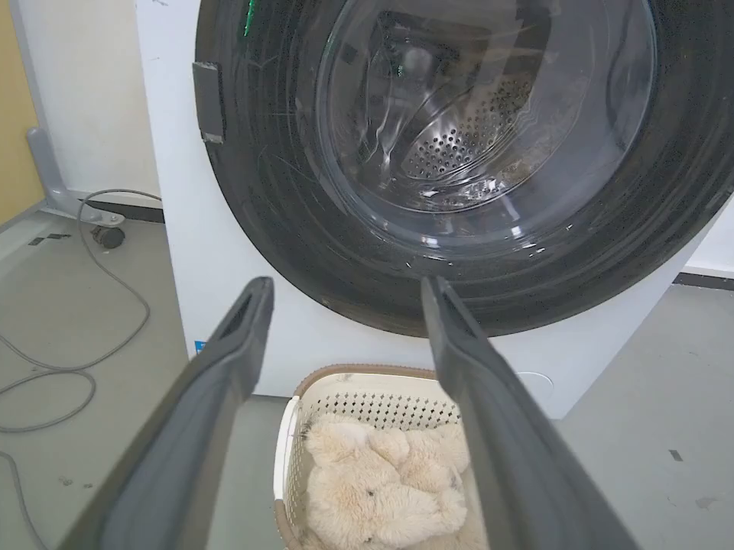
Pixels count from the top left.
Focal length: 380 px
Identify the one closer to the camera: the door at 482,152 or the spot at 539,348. door at 482,152
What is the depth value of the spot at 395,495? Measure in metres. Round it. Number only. 0.39
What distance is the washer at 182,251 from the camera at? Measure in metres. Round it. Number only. 0.42
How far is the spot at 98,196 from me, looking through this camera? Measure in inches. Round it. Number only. 37
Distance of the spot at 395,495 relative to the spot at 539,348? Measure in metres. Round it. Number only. 0.28
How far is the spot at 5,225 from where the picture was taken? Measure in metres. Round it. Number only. 0.76
